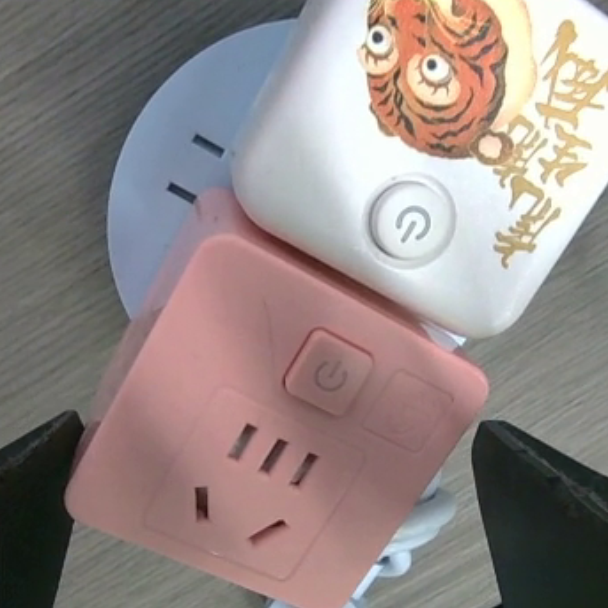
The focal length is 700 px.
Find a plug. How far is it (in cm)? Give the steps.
Location: (451, 107)
Opposite edges: (297, 25), (585, 216)
Size in pixels = sqrt((585 - 297)**2 + (216 - 25)**2) = 346 px
Actual size ~ 5.6 cm
Distance from the camera = focal length * actual size / size in pixels = 700 * 5.6 / 346 = 11.3 cm
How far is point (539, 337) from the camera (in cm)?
22.4
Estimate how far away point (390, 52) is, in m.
0.10
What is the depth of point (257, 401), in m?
0.12
